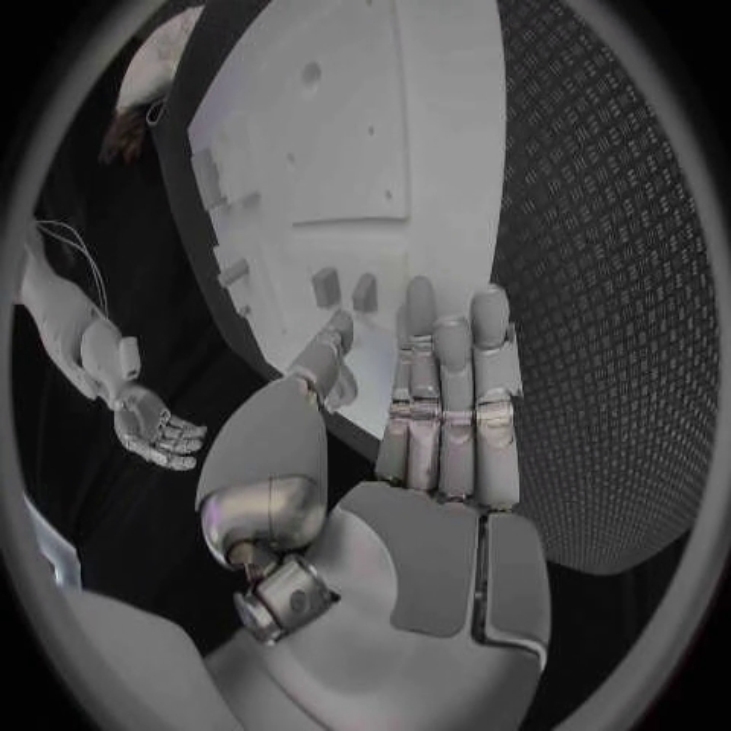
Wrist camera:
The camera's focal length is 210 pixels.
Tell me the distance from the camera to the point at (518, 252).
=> It's 8.0 centimetres away.
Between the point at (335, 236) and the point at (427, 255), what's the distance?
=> Just about 6.6 centimetres.
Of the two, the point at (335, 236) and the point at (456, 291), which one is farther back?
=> The point at (335, 236), by depth.
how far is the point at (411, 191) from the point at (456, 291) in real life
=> Somewhere around 5.2 centimetres.
